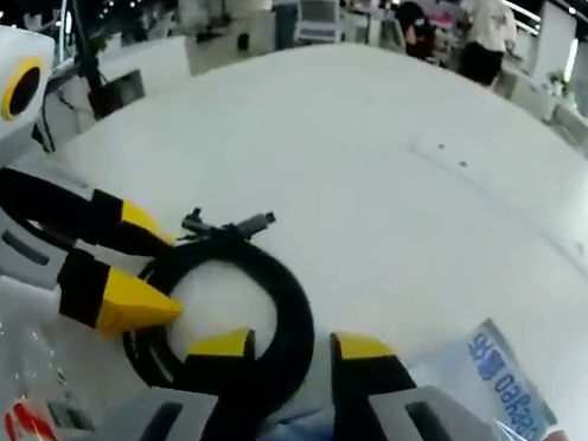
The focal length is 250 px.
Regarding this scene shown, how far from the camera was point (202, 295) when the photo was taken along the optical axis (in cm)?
13.8

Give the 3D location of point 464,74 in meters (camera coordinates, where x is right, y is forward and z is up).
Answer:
(1.563, 1.619, 1.342)

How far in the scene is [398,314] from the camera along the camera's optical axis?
12.9cm

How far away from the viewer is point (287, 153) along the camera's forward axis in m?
0.231

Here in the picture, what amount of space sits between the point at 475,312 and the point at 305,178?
16.6cm

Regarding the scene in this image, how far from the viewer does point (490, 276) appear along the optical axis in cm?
13.9

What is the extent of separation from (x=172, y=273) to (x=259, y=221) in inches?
2.46

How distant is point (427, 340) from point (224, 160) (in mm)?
217

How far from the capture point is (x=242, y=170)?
0.215m

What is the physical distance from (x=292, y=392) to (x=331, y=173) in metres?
0.168

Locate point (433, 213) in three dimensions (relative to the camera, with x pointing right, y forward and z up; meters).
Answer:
(0.112, 0.180, 0.005)

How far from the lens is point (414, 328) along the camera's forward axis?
0.400 feet

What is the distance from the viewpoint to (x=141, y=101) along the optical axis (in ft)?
1.226

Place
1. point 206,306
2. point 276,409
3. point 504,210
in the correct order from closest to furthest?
point 276,409 → point 206,306 → point 504,210

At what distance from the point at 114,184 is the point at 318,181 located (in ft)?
0.674

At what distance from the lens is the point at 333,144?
24.1 centimetres

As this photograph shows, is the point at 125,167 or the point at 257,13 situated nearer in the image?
the point at 125,167

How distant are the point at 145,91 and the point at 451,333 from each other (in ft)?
6.277

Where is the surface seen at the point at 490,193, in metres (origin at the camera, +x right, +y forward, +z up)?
(0.199, 0.198, 0.027)

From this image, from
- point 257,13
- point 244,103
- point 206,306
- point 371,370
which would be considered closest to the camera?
point 371,370

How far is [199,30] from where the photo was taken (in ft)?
11.150

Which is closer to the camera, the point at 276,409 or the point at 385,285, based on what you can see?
the point at 276,409

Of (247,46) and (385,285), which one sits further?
(247,46)
